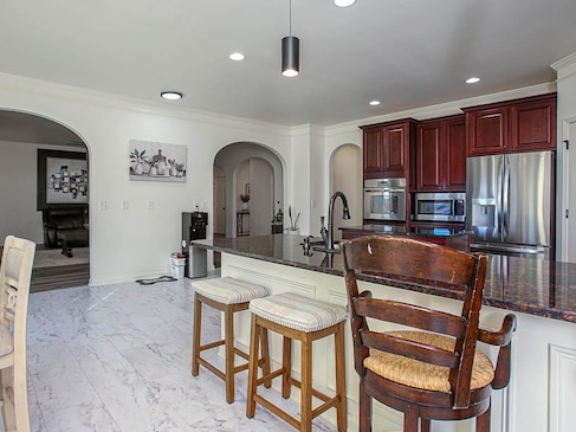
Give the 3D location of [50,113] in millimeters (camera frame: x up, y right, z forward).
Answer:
(1217, -2811, 4182)

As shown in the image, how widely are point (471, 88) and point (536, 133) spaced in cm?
93

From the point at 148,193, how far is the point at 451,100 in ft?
14.4

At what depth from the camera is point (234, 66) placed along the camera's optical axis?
3664 millimetres

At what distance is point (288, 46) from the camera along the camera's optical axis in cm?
220

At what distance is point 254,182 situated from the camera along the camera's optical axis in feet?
32.1

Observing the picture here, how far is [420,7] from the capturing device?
102 inches

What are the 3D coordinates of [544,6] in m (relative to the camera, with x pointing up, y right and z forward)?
(1.47, 1.80, 2.58)

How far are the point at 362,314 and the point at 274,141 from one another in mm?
5664

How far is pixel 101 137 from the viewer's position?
4.60 metres

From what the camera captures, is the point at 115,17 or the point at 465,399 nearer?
the point at 465,399

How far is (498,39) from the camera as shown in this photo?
10.2ft

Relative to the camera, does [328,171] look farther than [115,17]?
Yes

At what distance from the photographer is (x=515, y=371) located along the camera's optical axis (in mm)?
1269

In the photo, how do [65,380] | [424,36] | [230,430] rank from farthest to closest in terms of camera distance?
[424,36], [65,380], [230,430]

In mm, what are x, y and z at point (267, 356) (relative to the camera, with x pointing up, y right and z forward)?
(-851, -124, 2228)

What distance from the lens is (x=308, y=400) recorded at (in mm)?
1609

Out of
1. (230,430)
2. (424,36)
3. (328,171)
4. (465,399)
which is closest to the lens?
(465,399)

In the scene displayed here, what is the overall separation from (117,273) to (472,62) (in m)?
4.88

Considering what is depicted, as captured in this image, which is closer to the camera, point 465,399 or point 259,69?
point 465,399

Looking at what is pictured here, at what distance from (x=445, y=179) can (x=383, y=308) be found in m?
4.35

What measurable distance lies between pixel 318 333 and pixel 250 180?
8.39 meters

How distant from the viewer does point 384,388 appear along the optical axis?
1.13 metres
